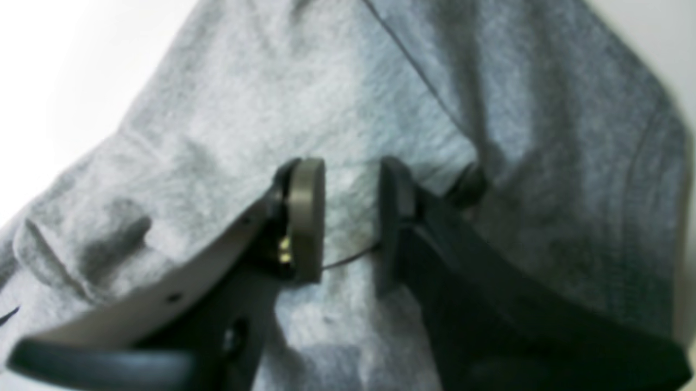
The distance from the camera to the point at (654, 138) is 10.6 cm.
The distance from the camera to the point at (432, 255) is 7.3 cm.
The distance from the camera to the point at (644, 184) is 10.5 cm.
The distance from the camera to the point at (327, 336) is 12.0 cm.
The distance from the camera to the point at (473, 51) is 12.1 cm.
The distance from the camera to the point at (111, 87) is 16.7 cm.
